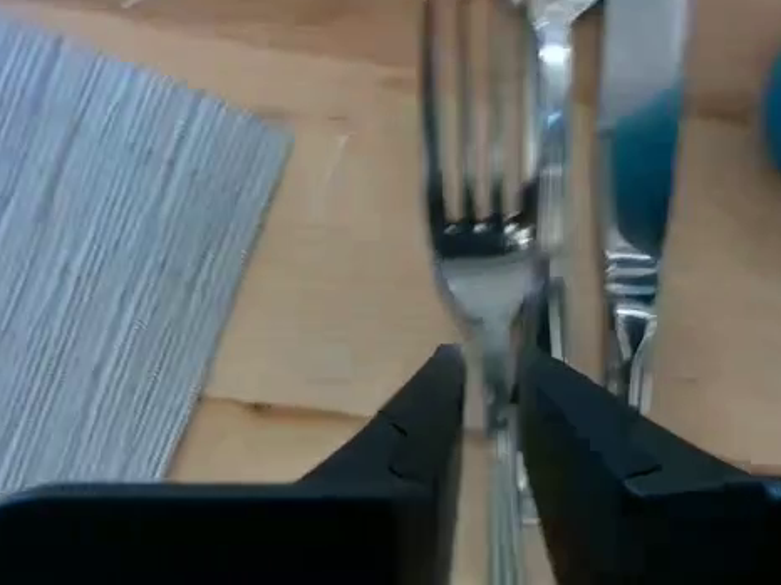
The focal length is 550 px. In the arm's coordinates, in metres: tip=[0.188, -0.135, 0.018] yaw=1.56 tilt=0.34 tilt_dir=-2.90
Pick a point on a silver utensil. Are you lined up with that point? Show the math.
Silver utensil: at (651, 134)
Spot straight below the gripper: (505, 357)
Gap right in the picture ~ 0.033 m
Gap up in the picture ~ 0.053 m
Picture right, in the arm's axes = (cos(yaw), sin(yaw)) = (cos(1.56), sin(1.56)) = (0.011, 1.000)
Picture up, in the arm's axes = (-sin(yaw), cos(yaw)) = (-1.000, 0.011)
Move = gap right * picture right + gap up * picture up = 0.033 * (0.011, 1.000) + 0.053 * (-1.000, 0.011) = (-0.053, 0.034) m
New position = tip + move = (0.188, -0.135) + (-0.053, 0.034) = (0.135, -0.101) m
Length of the move = sqrt((-0.053)**2 + 0.034**2) = 0.063 m
Lined up (within 0.02 m)? 0.063 >= 0.02, so no
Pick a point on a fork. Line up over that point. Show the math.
Fork: at (491, 260)
Spot straight below the gripper: (505, 357)
Gap right in the picture ~ -0.003 m
Gap up in the picture ~ 0.023 m
Picture right, in the arm's axes = (cos(yaw), sin(yaw)) = (cos(1.56), sin(1.56)) = (0.011, 1.000)
Picture up, in the arm's axes = (-sin(yaw), cos(yaw)) = (-1.000, 0.011)
Move = gap right * picture right + gap up * picture up = -0.003 * (0.011, 1.000) + 0.023 * (-1.000, 0.011) = (-0.023, -0.003) m
New position = tip + move = (0.188, -0.135) + (-0.023, -0.003) = (0.165, -0.138) m
Length of the move = sqrt((-0.023)**2 + (-0.003)**2) = 0.023 m
Already lined up (within 0.02 m)? 0.023 >= 0.02, so no
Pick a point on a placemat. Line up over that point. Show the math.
Placemat: at (99, 175)
Spot straight below the gripper: (505, 357)
Gap right in the picture ~ -0.102 m
Gap up in the picture ~ 0.045 m
Picture right, in the arm's axes = (cos(yaw), sin(yaw)) = (cos(1.56), sin(1.56)) = (0.011, 1.000)
Picture up, in the arm's axes = (-sin(yaw), cos(yaw)) = (-1.000, 0.011)
Move = gap right * picture right + gap up * picture up = -0.102 * (0.011, 1.000) + 0.045 * (-1.000, 0.011) = (-0.046, -0.102) m
New position = tip + move = (0.188, -0.135) + (-0.046, -0.102) = (0.142, -0.237) m
Length of the move = sqrt((-0.046)**2 + (-0.102)**2) = 0.112 m
Already lined up (within 0.02 m)? 0.112 >= 0.02, so no
